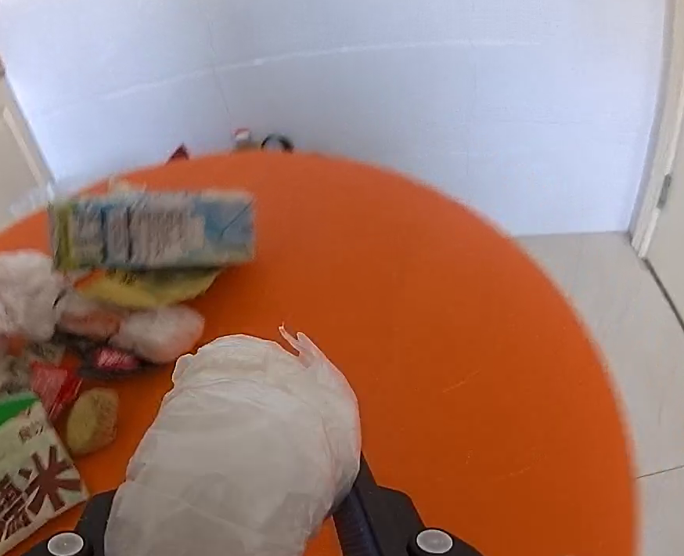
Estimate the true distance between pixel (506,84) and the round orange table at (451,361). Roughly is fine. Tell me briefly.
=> Going straight from pixel (506,84) to the round orange table at (451,361) covers 106 centimeters.
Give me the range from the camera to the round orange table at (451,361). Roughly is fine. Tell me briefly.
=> The round orange table at (451,361) has a depth from the camera of 24 centimeters.
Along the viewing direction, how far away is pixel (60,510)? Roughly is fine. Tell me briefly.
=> The range from the camera to pixel (60,510) is 18 centimeters.
